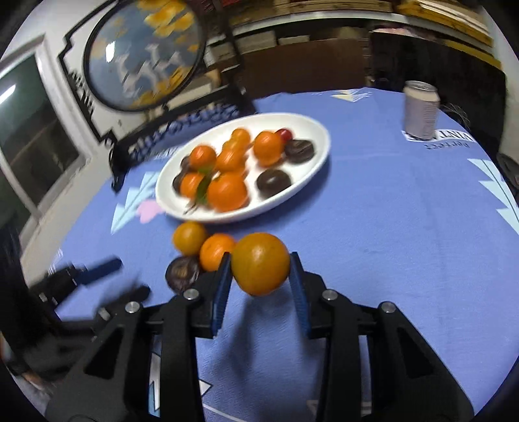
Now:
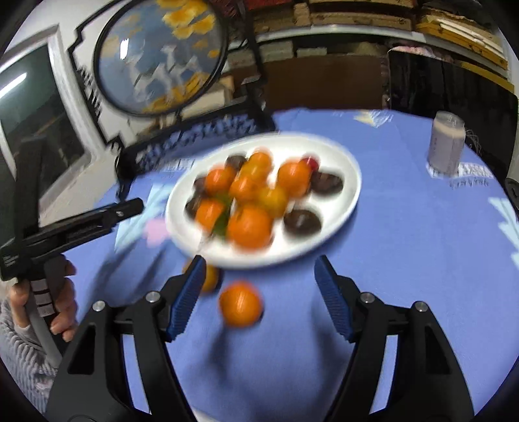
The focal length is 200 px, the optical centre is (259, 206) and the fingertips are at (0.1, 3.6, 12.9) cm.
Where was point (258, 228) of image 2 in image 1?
[235, 190]
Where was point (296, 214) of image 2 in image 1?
[269, 174]
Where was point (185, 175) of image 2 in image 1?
[173, 157]
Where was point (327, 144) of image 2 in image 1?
[300, 118]
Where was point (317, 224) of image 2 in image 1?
[288, 181]
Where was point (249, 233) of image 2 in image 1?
[226, 193]
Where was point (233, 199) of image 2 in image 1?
[217, 171]
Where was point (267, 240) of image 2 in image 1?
[244, 199]
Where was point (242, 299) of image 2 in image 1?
[219, 247]
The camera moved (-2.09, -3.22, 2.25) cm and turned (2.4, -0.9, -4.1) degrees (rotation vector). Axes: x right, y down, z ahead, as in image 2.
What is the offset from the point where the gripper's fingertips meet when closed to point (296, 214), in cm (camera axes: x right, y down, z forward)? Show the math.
Same point in image 1: (269, 174)
Lens distortion: small
With the camera's turn undone = (269, 174) rotated by (-2.4, 0.9, 4.1) degrees = (274, 183)
Disparity in y = 183 - 214 = -31 px
Pixels from centre = 183 - 206 = -23 px
Depth = (focal length * move down - pixels from centre * move ahead) / disparity = (200 * (-3.22) - (-23) * 2.25) / (-31) = (-644 - (-51.75)) / (-31) = -592.25 / (-31) = 19.1 cm
Right of the camera = (x - centre x) * depth / focal length = (296 - 259) * 19.1 / 200 = 3.5 cm
Down from the camera = (y - centre y) * depth / focal length = (214 - 206) * 19.1 / 200 = 0.8 cm
Offset = (right, down, depth) - fingertips = (3.5, 0.8, 19.1) - (0.1, 3.6, 12.9) = (3.4, -2.8, 6.2) cm
Is that point where the fingertips would close? no
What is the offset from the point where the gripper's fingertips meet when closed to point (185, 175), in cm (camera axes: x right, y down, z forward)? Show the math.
Same point in image 1: (173, 157)
Lens distortion: too large to triangulate
Estimated depth: about 30.1 cm
Right of the camera: about -11.8 cm
Down from the camera: about -4.9 cm
Offset = (right, down, depth) - fingertips = (-11.8, -4.9, 30.1) - (0.1, 3.6, 12.9) = (-11.9, -8.5, 17.2) cm
Is that point where the fingertips would close? no
